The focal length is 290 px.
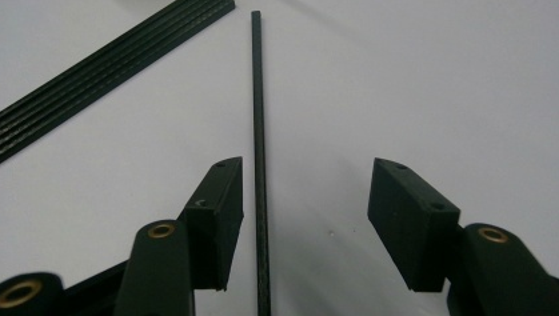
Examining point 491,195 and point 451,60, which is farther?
point 451,60

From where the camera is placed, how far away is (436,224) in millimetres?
68

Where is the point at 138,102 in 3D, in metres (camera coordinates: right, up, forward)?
(-0.081, 0.032, 0.164)

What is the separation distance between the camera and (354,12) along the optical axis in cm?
19.6

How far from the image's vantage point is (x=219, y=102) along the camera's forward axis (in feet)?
0.535

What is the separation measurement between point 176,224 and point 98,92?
0.446 feet

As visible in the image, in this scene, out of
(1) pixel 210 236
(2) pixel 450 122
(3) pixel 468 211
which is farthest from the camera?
(2) pixel 450 122

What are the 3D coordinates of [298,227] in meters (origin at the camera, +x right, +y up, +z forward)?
(0.008, -0.031, 0.130)

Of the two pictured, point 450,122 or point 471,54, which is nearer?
point 450,122

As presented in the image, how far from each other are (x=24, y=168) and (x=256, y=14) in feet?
0.530

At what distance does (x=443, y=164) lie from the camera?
0.142 meters

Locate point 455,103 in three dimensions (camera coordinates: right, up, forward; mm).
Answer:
(97, 30, 159)

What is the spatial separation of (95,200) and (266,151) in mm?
85

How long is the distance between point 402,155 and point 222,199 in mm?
105

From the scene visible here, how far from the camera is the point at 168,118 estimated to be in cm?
15.9

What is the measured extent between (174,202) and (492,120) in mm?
169

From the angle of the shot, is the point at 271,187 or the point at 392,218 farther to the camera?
the point at 271,187

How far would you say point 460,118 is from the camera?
6.08 inches

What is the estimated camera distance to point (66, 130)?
0.513ft

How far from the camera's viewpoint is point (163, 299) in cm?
4.8

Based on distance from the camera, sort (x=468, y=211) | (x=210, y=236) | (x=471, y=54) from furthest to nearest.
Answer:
(x=471, y=54)
(x=468, y=211)
(x=210, y=236)

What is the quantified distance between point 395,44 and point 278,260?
0.148 meters

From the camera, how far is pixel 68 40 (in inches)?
7.45
